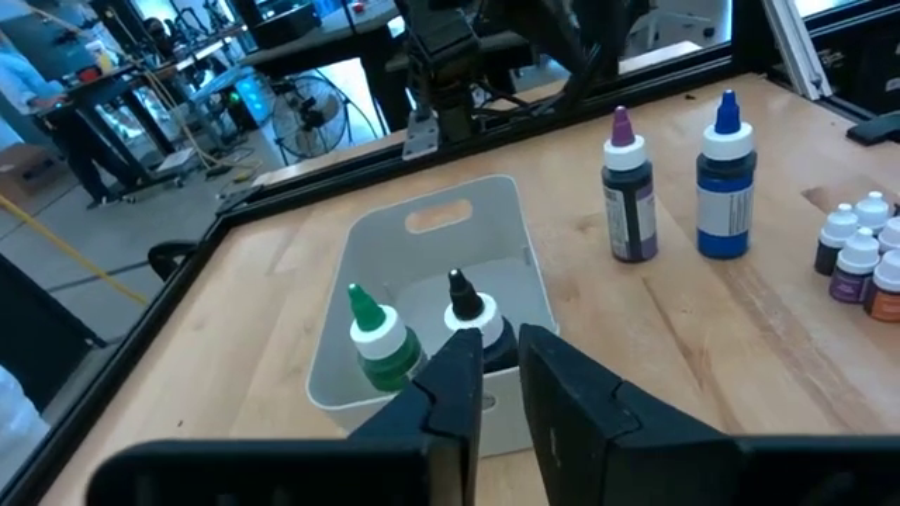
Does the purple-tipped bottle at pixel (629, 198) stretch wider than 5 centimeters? no
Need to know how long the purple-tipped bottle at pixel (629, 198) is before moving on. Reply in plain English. The estimate for the length of the purple-tipped bottle at pixel (629, 198) is 11.7 centimeters.
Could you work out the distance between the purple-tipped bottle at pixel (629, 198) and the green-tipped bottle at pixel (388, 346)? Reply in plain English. Measured in 3D, the distance from the purple-tipped bottle at pixel (629, 198) to the green-tipped bottle at pixel (388, 346) is 19.8 centimeters.
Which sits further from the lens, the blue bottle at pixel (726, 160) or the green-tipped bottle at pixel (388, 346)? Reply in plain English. Between the green-tipped bottle at pixel (388, 346) and the blue bottle at pixel (726, 160), the object deeper in the scene is the blue bottle.
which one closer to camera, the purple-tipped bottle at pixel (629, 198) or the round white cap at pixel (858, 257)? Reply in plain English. Depth-wise, of the purple-tipped bottle at pixel (629, 198) and the round white cap at pixel (858, 257), the nearer is the round white cap.
